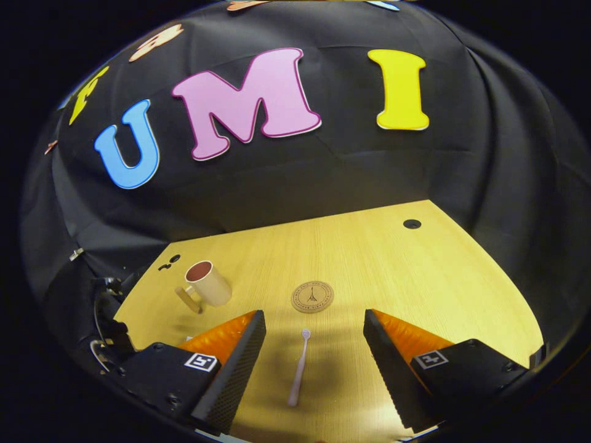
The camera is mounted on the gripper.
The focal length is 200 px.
The distance from the camera to pixel (392, 111) is 422 mm.
The image puts pixel (419, 344) at a depth of 75 mm.
From the lens, pixel (406, 280) is about 350 mm away.
In this image, the depth of pixel (229, 179) is roughly 561 mm.
Depth-wise, of pixel (147, 147) and pixel (298, 304), the nearer is pixel (298, 304).
From the look of it, pixel (287, 94) is 401 mm from the camera.
The direct distance between pixel (298, 304) and pixel (419, 344) works out to 319 mm.
